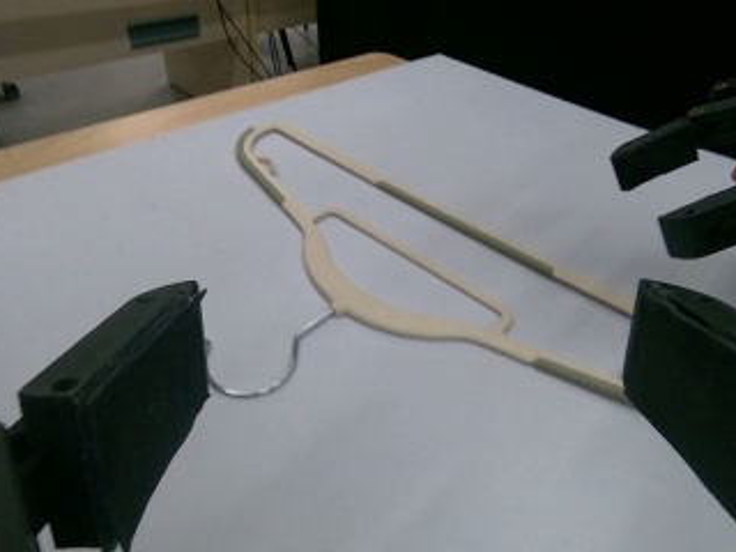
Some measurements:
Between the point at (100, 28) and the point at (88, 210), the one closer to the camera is the point at (88, 210).
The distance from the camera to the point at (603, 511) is 20.8 cm.
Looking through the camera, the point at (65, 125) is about 165.6 cm away.
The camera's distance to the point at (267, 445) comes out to 22.0 cm.
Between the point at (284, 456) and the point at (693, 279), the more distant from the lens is the point at (693, 279).
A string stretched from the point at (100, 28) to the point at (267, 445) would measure 141.6 cm.
